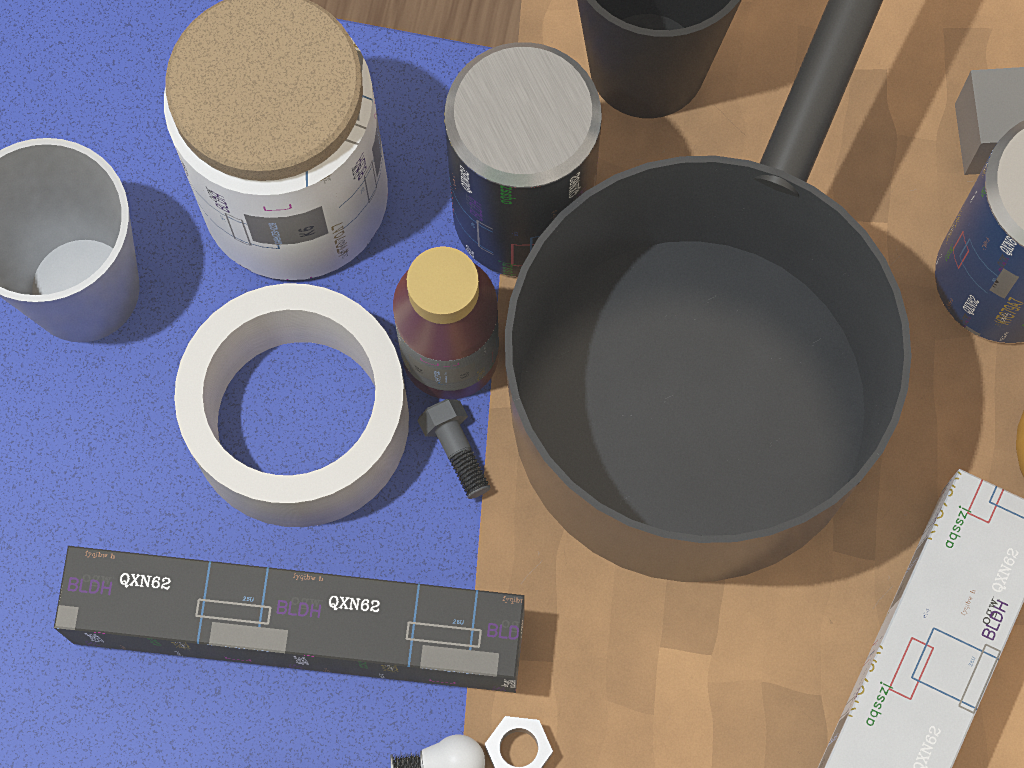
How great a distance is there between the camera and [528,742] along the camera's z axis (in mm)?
939

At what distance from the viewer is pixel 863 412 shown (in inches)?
38.46

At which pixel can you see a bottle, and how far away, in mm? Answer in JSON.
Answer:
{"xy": [447, 324], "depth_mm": 902}

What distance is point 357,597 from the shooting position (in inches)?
35.96

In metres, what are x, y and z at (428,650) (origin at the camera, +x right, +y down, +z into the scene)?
(-0.036, 0.113, 0.907)

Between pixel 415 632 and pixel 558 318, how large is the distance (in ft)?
0.560

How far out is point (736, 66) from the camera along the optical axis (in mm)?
1030

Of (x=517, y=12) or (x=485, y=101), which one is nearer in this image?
(x=485, y=101)

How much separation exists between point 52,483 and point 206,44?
0.222 metres

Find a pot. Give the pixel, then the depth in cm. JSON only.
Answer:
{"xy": [710, 347], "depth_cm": 98.6}

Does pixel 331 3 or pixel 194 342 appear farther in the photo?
pixel 331 3

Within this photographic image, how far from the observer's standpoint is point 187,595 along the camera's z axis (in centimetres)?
91.4

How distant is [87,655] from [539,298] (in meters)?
0.257

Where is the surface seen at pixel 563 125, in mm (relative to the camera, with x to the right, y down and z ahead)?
(22, -108, 890)

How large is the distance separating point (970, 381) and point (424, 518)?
0.260 meters

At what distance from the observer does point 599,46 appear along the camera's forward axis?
0.955 meters

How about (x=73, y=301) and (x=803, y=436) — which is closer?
(x=73, y=301)

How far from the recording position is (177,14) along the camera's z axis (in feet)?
3.416

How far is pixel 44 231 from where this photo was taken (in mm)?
986
